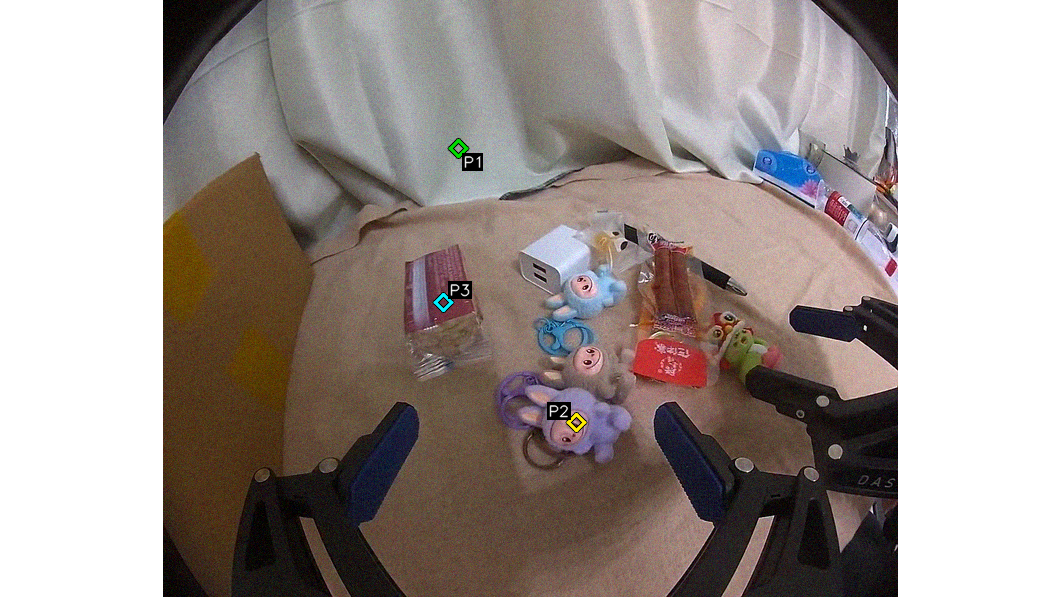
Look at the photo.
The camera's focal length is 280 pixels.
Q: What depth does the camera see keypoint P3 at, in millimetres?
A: 146 mm
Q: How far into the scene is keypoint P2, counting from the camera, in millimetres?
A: 109 mm
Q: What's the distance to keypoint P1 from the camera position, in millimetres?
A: 274 mm
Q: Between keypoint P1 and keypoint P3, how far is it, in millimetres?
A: 231 mm
